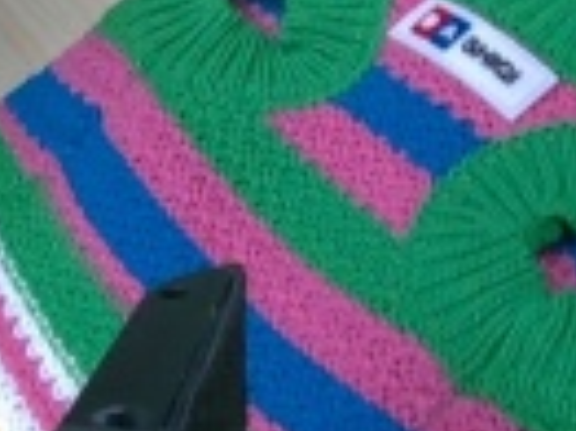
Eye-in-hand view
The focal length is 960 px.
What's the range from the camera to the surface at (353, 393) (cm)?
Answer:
16.8cm.
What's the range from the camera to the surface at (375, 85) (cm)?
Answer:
20.8cm.
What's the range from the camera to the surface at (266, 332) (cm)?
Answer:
18.2cm.
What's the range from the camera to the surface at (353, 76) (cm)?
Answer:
21.1cm.
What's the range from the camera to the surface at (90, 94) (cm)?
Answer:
22.4cm.
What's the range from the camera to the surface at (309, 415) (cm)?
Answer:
17.0cm.
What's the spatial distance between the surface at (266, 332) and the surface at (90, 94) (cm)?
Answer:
7.7cm.
